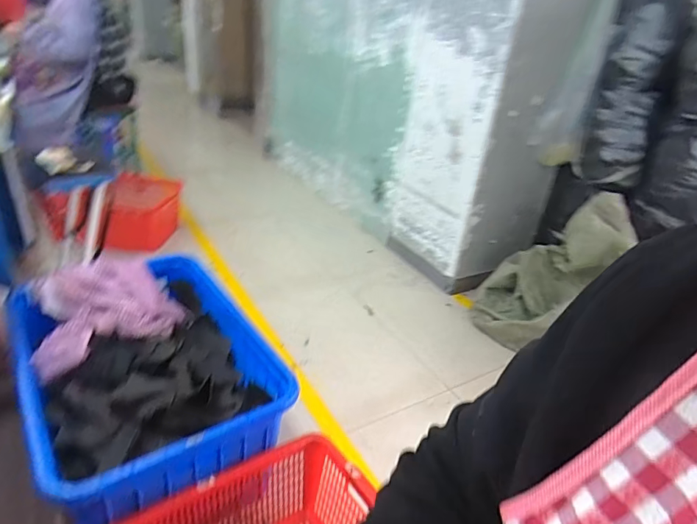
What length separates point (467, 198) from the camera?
2.016 meters

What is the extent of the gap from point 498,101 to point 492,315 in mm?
842

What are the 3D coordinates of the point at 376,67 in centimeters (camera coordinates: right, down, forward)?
(14.4, -101.6, 241.3)

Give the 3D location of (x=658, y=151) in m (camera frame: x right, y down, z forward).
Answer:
(1.185, -0.420, 1.767)

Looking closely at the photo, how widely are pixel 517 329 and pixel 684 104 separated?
1157 mm

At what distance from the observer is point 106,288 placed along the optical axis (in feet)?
4.299

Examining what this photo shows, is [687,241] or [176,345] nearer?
[687,241]

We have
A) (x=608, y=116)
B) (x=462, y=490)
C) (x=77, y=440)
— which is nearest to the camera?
(x=462, y=490)

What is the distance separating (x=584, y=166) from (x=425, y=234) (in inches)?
29.76

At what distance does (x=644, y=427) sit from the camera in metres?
0.185

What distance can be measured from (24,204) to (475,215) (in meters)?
1.968

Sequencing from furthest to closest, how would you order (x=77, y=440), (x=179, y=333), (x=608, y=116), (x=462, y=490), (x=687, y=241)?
(x=608, y=116)
(x=179, y=333)
(x=77, y=440)
(x=462, y=490)
(x=687, y=241)

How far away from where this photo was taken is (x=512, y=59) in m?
1.723

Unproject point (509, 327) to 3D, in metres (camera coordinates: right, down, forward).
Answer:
(0.617, 0.250, 1.774)

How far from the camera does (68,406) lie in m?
1.004

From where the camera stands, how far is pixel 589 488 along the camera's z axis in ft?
0.640

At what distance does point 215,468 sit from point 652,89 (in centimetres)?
210.8

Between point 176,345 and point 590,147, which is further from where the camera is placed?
point 590,147

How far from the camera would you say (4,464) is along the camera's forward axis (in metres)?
1.246

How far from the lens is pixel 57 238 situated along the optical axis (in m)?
2.115

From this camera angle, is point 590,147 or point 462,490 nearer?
point 462,490

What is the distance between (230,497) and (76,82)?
7.699 ft

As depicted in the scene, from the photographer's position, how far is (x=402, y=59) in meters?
2.170
